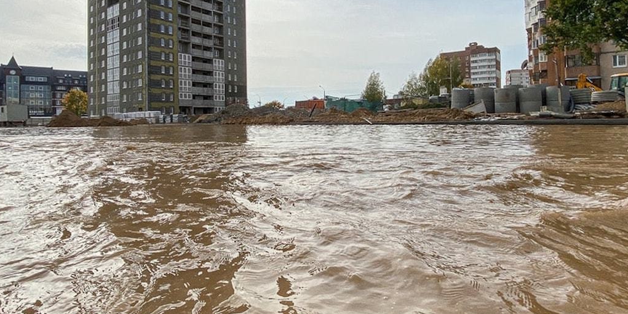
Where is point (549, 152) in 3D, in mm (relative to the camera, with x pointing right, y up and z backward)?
(4167, 68, -7814)

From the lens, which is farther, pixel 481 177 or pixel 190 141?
pixel 190 141

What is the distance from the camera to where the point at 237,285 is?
219 cm

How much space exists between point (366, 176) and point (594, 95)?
28.6 m

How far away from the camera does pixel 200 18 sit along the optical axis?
7907cm

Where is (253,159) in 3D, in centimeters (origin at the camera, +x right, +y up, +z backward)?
(-117, -5, -841)

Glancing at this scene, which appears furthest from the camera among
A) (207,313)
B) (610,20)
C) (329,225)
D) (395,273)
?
(610,20)

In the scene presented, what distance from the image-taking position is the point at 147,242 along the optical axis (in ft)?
9.91

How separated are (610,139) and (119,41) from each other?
7862 centimetres

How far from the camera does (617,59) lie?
4747 cm

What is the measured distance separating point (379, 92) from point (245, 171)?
66664 mm

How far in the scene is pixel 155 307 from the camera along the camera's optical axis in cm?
197

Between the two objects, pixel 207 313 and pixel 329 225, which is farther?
pixel 329 225

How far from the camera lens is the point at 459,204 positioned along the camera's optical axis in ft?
12.6

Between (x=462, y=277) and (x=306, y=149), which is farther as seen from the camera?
(x=306, y=149)

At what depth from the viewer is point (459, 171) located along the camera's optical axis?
5776 millimetres

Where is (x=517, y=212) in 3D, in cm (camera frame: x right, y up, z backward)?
(162, -44, -348)

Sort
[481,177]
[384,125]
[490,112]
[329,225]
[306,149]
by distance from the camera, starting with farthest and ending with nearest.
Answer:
[490,112] → [384,125] → [306,149] → [481,177] → [329,225]

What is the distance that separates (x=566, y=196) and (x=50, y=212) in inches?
188

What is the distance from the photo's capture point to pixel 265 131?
847 inches

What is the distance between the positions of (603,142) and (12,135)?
25.2 metres

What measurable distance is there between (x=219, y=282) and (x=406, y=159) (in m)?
5.59

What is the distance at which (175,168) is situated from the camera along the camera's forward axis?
23.9 ft
